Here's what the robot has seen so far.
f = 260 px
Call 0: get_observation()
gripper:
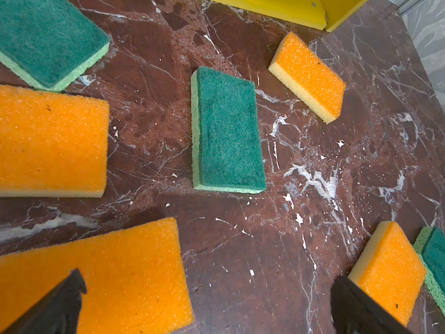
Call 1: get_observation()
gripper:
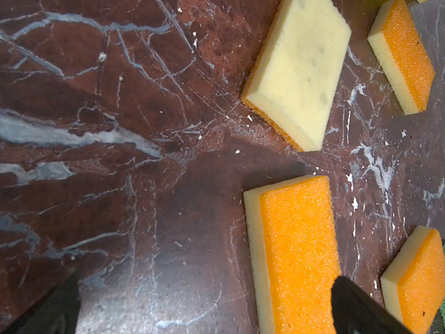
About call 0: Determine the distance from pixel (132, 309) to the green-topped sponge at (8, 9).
0.226 m.

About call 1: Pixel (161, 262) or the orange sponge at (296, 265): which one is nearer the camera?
Pixel (161, 262).

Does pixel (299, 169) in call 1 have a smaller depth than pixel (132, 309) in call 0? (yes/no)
No.

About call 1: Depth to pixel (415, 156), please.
0.353 m.

